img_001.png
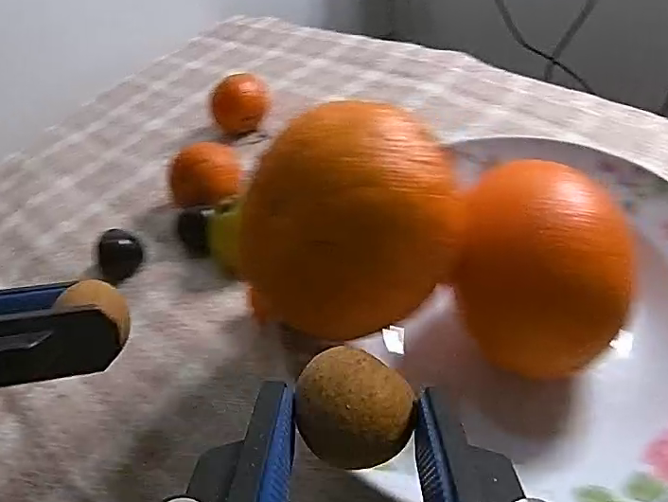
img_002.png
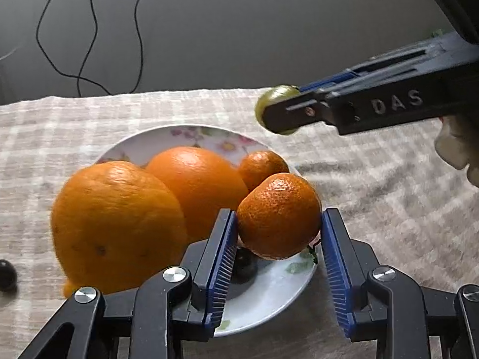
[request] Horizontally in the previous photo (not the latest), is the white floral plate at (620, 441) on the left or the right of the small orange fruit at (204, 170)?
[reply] Right
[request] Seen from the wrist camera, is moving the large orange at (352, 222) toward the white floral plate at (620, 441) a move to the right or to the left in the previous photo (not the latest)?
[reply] Right
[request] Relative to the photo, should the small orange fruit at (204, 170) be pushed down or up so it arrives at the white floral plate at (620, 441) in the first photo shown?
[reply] Down
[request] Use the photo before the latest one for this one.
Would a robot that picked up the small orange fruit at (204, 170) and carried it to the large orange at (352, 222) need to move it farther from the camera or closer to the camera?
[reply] Closer
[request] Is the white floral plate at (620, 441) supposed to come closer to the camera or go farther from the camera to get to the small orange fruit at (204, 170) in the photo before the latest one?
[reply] Farther
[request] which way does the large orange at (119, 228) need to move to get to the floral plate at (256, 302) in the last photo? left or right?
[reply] Right
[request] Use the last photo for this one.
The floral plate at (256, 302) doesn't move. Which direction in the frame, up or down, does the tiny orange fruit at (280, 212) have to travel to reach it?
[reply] Down
